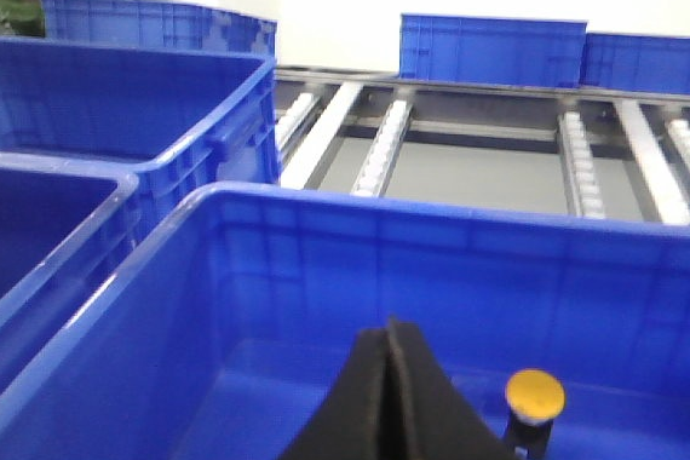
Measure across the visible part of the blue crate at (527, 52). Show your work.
Physical size ≈ 42.5 cm
Edges: (401, 47), (581, 55)
Size in the image = √((581 - 401)² + (55 - 47)²) = 180 px
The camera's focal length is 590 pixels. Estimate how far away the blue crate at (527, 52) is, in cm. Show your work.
Depth = focal length · physical size / size in the image = 590 · 42.5 / 180 = 139.3 cm
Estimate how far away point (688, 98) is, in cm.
105.3
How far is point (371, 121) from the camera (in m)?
1.111
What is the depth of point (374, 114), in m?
1.130
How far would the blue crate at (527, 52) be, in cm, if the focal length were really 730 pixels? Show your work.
Depth = focal length · physical size / size in the image = 730 · 42.5 / 180 = 172.4 cm
